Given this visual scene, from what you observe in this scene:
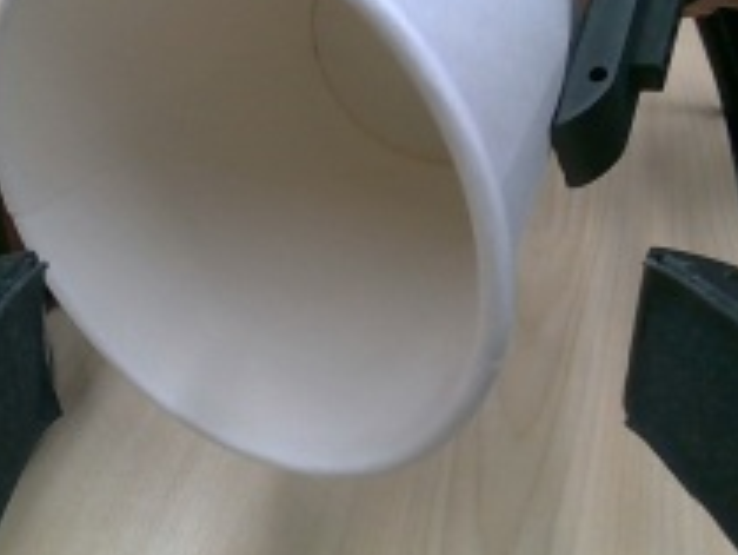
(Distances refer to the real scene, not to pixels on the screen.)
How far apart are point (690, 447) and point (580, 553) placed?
13.1cm

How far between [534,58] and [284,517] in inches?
5.05

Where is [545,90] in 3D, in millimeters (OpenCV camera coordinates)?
(27, -29, 122)

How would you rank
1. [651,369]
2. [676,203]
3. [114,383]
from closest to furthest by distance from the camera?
[651,369] < [114,383] < [676,203]

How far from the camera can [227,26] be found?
13.2 centimetres

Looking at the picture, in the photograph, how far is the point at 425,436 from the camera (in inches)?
4.08

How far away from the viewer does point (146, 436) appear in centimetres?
20.4

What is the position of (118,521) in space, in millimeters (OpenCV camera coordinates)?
(-62, 60, 185)

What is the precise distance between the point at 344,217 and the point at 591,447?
111 mm

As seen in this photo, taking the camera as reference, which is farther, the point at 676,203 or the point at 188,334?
the point at 676,203

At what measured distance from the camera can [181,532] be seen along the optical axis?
0.186 metres

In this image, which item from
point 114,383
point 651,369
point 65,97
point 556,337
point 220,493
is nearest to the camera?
point 651,369

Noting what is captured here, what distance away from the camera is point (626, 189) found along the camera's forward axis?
0.318 meters

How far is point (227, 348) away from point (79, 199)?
37 mm

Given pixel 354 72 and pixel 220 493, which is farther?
pixel 220 493

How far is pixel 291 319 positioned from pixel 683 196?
231 millimetres

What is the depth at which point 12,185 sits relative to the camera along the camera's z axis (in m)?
0.118

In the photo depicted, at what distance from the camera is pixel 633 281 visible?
10.91 inches

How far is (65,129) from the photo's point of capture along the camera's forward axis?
12.0 cm

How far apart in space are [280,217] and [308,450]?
0.170 ft

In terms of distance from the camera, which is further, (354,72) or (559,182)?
(559,182)

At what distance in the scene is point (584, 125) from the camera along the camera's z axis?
5.19 inches

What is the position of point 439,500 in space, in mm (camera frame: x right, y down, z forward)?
(17, 57, 203)
